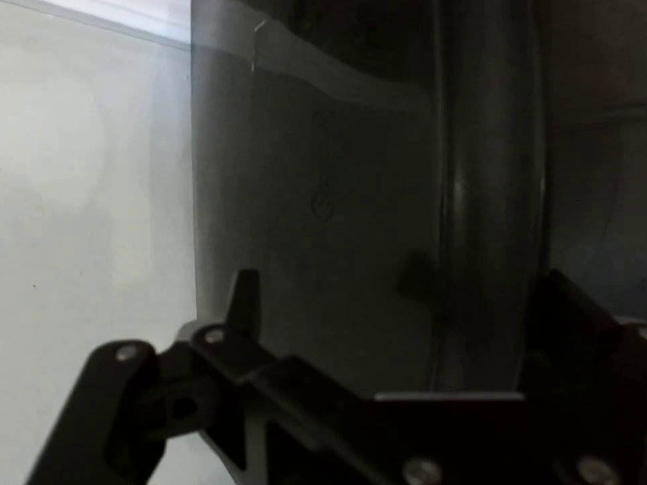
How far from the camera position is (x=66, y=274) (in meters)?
0.34

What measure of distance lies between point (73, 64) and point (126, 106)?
0.05 m

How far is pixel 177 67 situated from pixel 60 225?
0.536 feet

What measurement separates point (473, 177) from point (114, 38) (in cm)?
34.1

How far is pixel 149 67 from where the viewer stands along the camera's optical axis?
39.5cm

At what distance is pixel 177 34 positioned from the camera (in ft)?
1.35

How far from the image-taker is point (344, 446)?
0.246 ft

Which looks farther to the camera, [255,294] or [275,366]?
[255,294]

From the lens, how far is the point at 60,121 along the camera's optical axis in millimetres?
350

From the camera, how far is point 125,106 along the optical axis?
0.38m

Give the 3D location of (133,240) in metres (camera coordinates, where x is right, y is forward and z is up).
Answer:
(-0.148, 0.378, 0.001)

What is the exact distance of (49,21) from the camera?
0.35m

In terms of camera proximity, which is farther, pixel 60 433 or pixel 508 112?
pixel 508 112

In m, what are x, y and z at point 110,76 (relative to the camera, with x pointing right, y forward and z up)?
(-0.164, 0.375, 0.128)

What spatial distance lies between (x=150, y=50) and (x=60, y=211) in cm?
15.0

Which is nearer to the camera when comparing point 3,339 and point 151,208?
point 3,339

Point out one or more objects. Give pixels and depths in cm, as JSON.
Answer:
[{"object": "pale wall", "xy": [30, 236], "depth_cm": 33.2}]

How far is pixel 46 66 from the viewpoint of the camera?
1.132 ft
